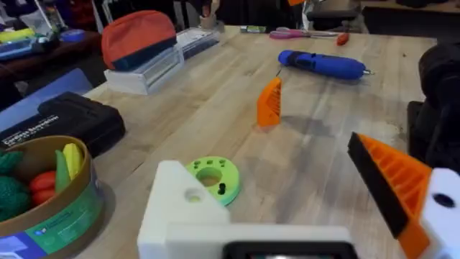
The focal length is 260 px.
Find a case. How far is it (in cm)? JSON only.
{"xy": [61, 122], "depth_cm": 44.3}
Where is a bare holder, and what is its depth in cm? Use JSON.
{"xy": [228, 175], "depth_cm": 37.1}
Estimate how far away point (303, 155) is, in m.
0.417
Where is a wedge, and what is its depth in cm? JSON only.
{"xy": [269, 102], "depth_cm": 45.8}
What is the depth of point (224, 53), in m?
0.788
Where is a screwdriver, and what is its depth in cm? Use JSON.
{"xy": [323, 63], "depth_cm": 60.1}
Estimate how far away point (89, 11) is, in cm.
376.2
